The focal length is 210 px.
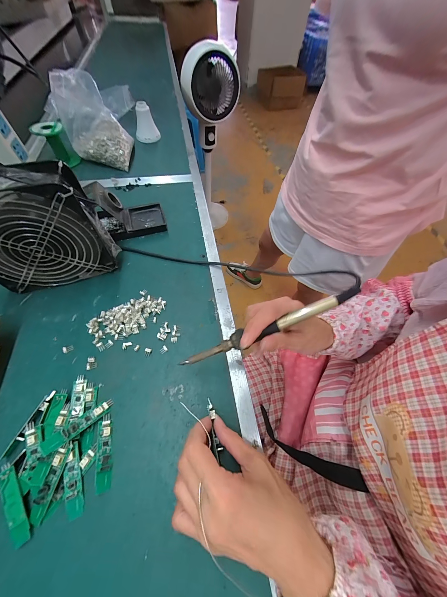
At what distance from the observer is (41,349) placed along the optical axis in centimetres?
28.3

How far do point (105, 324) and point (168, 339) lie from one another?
91 mm

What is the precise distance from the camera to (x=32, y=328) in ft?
0.973

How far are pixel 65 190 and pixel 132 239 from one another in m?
0.160

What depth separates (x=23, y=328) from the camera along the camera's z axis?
0.296m

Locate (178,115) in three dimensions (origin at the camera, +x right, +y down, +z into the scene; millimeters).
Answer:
(-139, -561, 652)

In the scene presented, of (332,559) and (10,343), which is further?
(10,343)

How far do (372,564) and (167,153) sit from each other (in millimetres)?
762

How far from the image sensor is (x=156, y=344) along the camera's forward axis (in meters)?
0.290

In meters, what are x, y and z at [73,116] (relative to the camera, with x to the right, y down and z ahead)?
(-0.329, -0.398, 0.465)

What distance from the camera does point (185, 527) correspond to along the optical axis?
181mm

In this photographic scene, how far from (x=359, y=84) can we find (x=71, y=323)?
58.1cm

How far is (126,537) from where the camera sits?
197mm

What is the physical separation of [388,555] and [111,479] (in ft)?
1.035

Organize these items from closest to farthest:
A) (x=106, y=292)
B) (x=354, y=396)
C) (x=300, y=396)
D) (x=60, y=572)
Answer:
(x=60, y=572), (x=354, y=396), (x=106, y=292), (x=300, y=396)

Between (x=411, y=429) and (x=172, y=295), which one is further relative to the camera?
(x=172, y=295)

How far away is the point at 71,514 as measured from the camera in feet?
0.663

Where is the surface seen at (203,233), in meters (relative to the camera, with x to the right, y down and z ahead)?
(-0.037, -0.122, 0.402)

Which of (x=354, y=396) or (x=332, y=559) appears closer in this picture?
(x=332, y=559)

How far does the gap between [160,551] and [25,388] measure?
22.7cm

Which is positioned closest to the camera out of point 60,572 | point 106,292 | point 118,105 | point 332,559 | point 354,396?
point 332,559

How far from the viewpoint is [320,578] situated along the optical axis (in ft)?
0.494

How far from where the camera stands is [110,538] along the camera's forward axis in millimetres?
196
